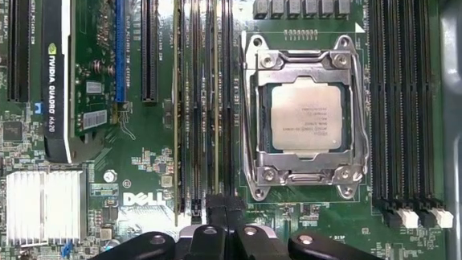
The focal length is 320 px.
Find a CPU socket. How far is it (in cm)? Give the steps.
Pixel: (304, 127)
Edges: (304, 51), (305, 185)
Apparent size = √((305 − 304)² + (185 − 51)²) = 134 px
True size ≈ 8.2 cm
Distance from the camera = focal length × true size / apparent size = 320 × 8.2 / 134 = 19.6 cm
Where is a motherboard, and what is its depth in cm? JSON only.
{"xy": [161, 50], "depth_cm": 20.0}
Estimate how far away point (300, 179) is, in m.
0.194
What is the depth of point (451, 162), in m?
0.195
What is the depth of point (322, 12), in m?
0.196
